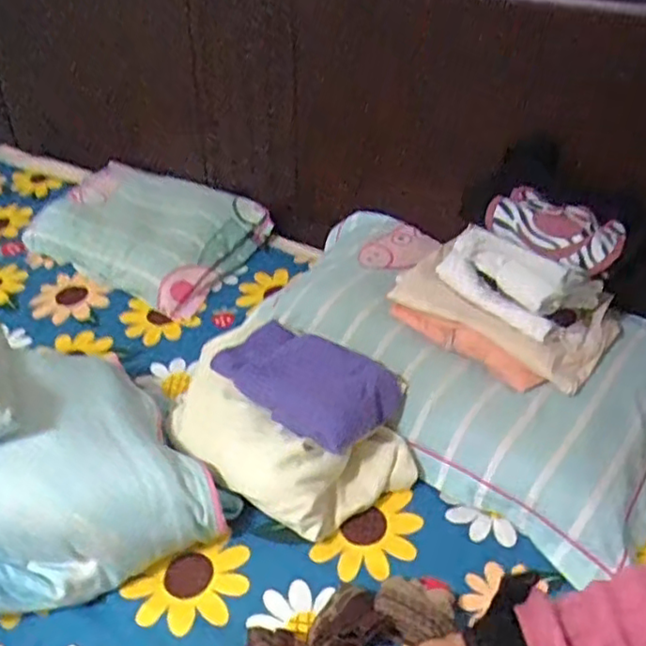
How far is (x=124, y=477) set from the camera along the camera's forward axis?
80.3 cm

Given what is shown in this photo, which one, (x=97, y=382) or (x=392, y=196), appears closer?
(x=97, y=382)

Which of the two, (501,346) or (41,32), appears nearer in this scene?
(501,346)

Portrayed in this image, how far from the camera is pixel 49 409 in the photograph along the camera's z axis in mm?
828

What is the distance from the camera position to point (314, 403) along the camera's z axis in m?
0.946

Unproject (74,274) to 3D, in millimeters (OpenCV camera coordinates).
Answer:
(-542, -106, 1419)

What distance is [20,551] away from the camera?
776 millimetres

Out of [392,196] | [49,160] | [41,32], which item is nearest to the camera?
[392,196]

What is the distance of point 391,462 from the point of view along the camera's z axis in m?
0.928

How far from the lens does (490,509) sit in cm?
86.9

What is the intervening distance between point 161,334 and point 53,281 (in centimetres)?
34.9

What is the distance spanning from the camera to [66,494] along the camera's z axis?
2.556 feet

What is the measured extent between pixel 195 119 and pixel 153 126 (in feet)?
0.580

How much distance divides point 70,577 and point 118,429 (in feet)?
0.612

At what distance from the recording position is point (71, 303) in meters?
1.336

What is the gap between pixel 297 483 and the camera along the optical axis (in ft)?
2.734

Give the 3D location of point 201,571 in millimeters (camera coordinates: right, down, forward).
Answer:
(-159, 324, 848)

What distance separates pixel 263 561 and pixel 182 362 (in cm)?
42.3

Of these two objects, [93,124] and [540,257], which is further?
[93,124]

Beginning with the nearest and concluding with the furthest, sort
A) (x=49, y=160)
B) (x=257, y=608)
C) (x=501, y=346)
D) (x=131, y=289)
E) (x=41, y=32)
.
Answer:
(x=257, y=608)
(x=501, y=346)
(x=131, y=289)
(x=41, y=32)
(x=49, y=160)

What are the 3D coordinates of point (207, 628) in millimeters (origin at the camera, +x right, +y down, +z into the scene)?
(-140, 372, 792)

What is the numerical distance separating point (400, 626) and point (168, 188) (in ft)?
3.652

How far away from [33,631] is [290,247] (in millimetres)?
877
